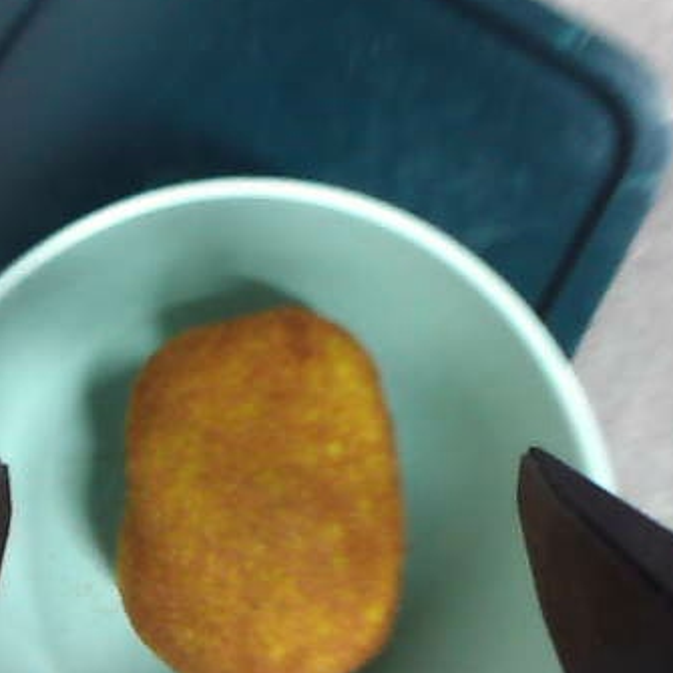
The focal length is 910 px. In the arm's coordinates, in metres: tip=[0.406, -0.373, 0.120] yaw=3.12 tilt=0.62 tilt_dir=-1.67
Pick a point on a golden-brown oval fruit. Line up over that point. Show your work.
Golden-brown oval fruit: pixel (260, 499)
Where the gripper would land: (262, 484)
Offset right in the picture ≈ 0.000 m
Offset up in the picture ≈ -0.002 m
Picture right, in the arm's axes = (cos(yaw), sin(yaw)) = (cos(3.12), sin(3.12)) = (-1.000, 0.022)
Picture up, in the arm's axes = (-sin(yaw), cos(yaw)) = (-0.022, -1.000)
Move = offset right * picture right + offset up * picture up = 0.000 * (-1.000, 0.022) + (-0.002) * (-0.022, -1.000) = (0.000, 0.002) m
Goal = tip + move = (0.406, -0.373) + (0.000, 0.002) = (0.406, -0.371) m
Length of the move = sqrt(0.000^2 + 0.002^2) = 0.002 m
Already lined up (within 0.02 m)? 0.002 < 0.02, so yes
